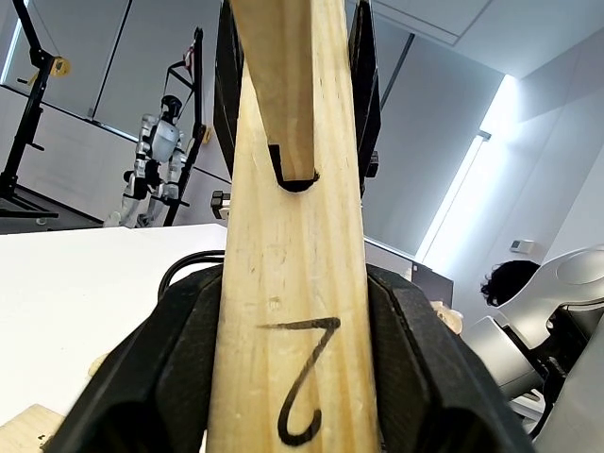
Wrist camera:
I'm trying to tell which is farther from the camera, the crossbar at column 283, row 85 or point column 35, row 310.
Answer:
It would be point column 35, row 310.
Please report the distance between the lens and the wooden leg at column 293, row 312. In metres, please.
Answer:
0.074 metres from the camera.
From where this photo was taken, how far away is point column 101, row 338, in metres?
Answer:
0.376 metres.
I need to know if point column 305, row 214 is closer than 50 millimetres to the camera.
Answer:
No
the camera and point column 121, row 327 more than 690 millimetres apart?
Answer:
No
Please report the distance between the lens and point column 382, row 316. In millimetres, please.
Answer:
It's roughly 72 millimetres from the lens.
